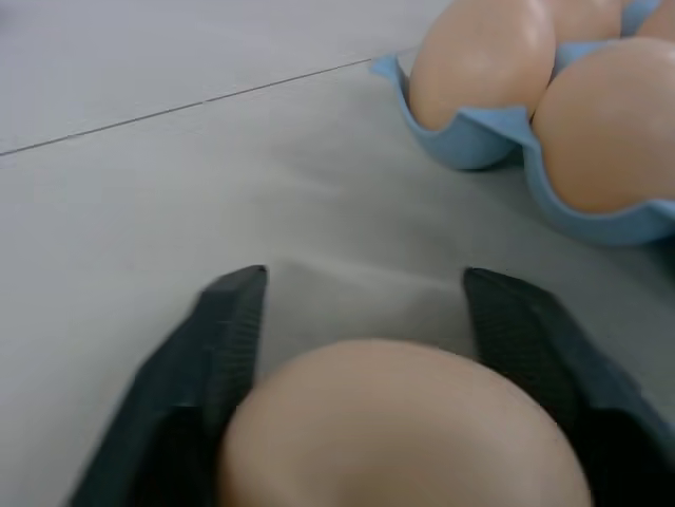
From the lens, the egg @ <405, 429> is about 5.7 centimetres away.
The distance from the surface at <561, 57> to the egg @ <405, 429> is 10.5 centimetres.
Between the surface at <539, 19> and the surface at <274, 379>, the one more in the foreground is the surface at <274, 379>.
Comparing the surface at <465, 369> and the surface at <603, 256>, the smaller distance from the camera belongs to the surface at <465, 369>.
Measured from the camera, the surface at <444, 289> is 10.6 centimetres away.
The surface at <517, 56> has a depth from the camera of 10.0 centimetres.
